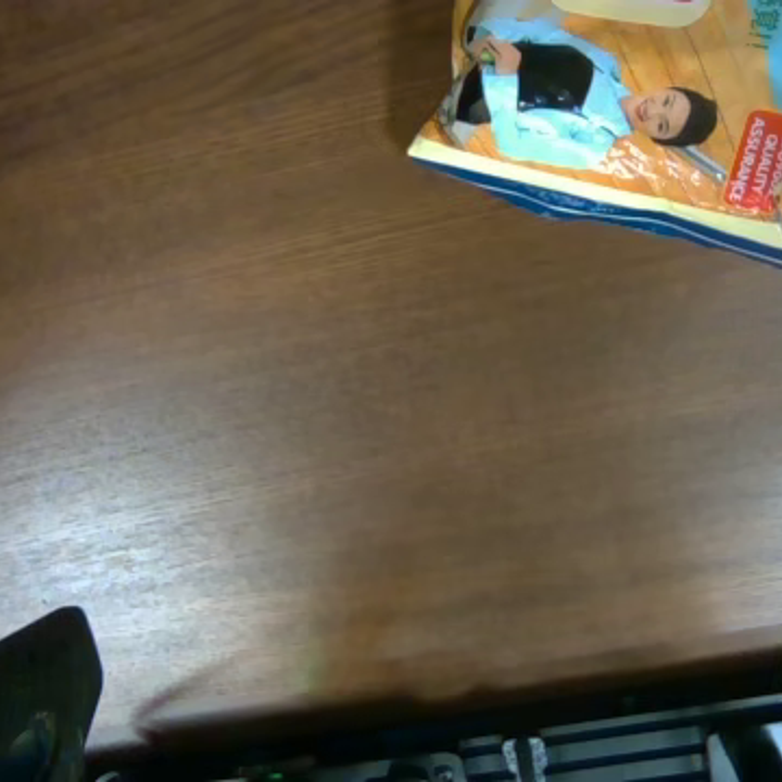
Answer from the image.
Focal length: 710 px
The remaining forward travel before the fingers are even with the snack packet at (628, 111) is 16 cm.
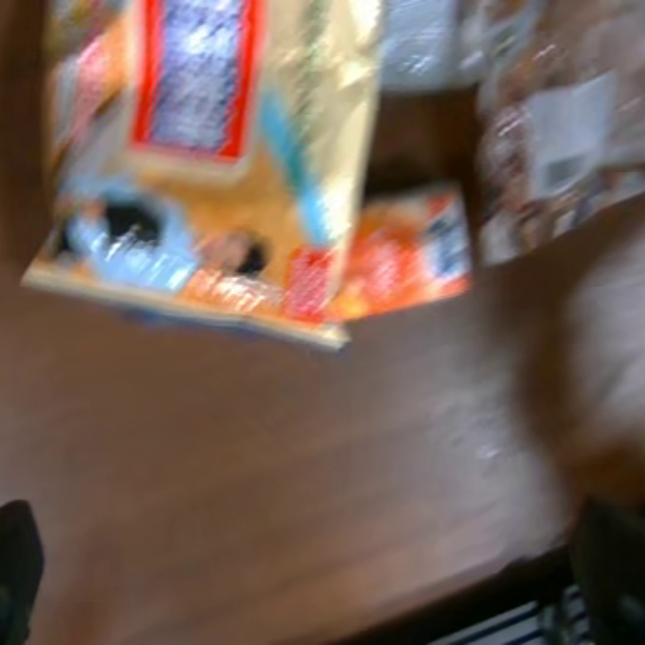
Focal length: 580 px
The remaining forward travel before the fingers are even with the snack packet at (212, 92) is 16 cm.
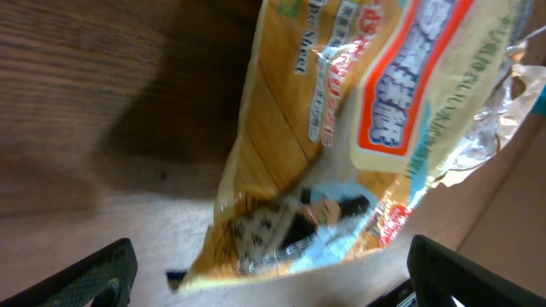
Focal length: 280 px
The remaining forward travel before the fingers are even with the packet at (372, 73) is 3 cm.
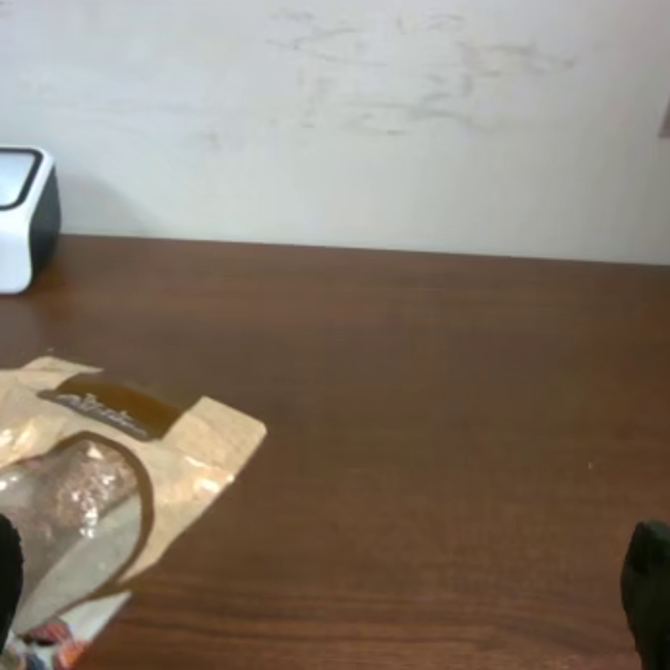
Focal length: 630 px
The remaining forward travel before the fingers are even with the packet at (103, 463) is 17 cm.
